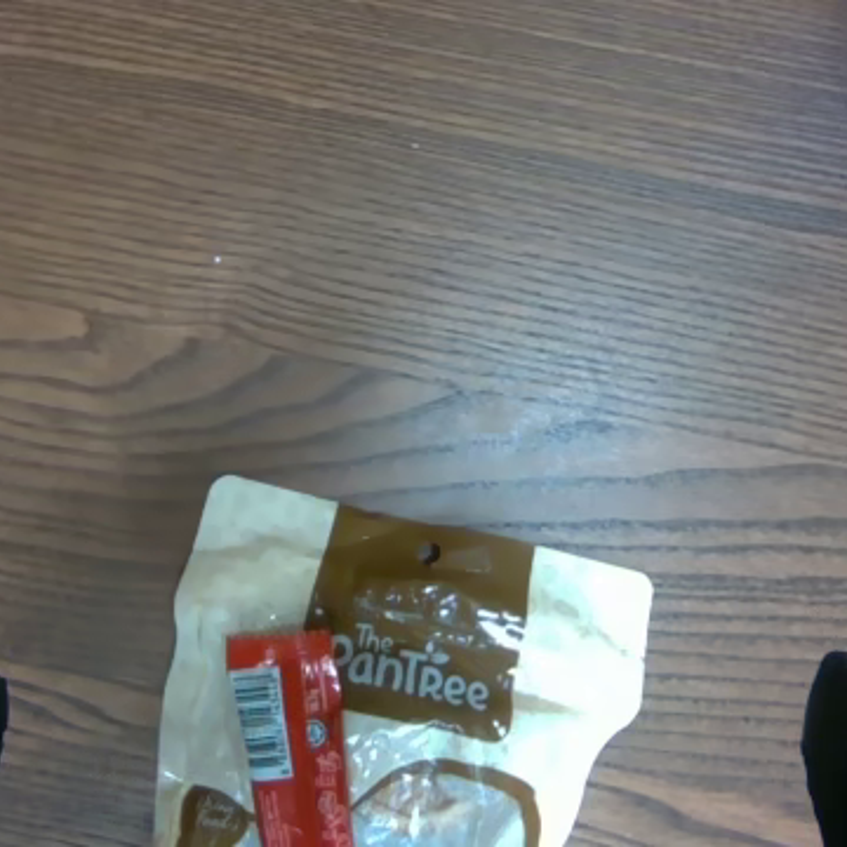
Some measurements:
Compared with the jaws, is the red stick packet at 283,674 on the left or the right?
Left
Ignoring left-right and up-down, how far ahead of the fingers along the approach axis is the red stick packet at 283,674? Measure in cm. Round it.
Approximately 10cm
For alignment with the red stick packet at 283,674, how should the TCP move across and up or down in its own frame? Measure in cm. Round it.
Left by 3cm / down by 10cm
